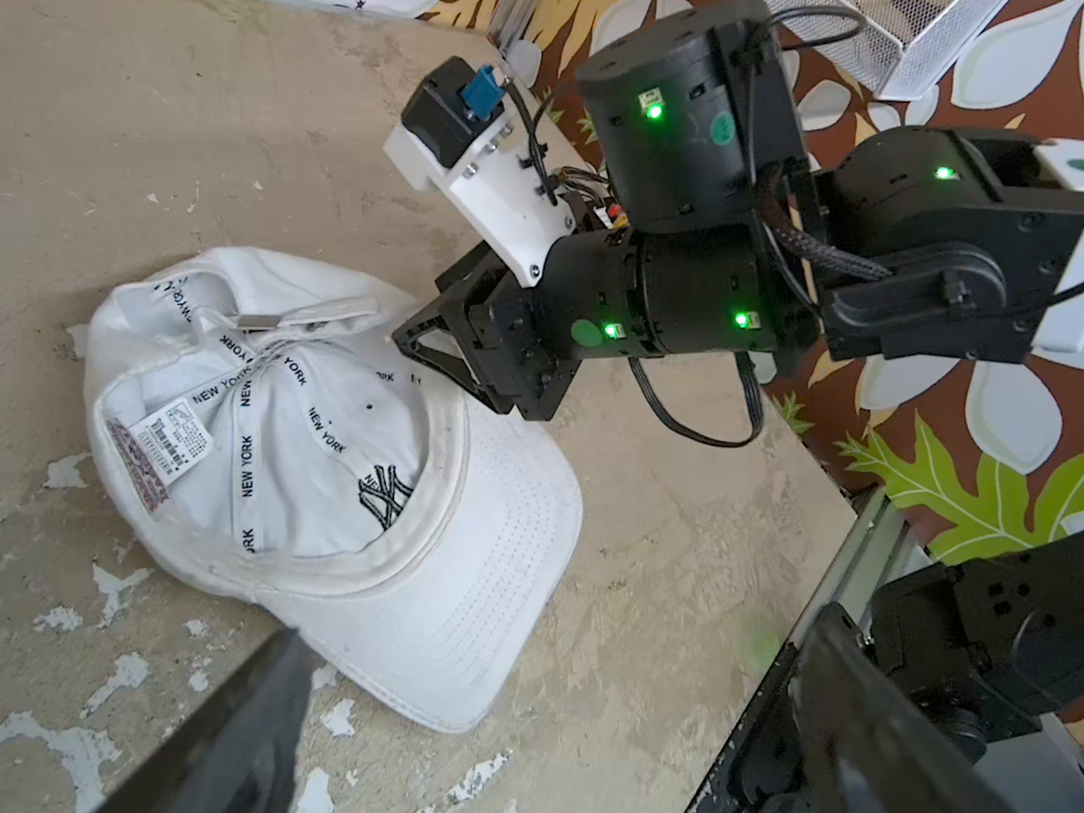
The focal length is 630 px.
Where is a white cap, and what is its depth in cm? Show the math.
Location: (311, 478)
Endpoints: (94, 315), (550, 593)
Size in the image = √((550 - 94)² + (593 - 315)²) = 534 px
Real size ≈ 28.4 cm
Distance from the camera = focal length × real size / size in the image = 630 × 28.4 / 534 = 33.5 cm
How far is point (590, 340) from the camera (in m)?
0.281
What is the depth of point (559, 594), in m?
0.400
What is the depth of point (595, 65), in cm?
22.2
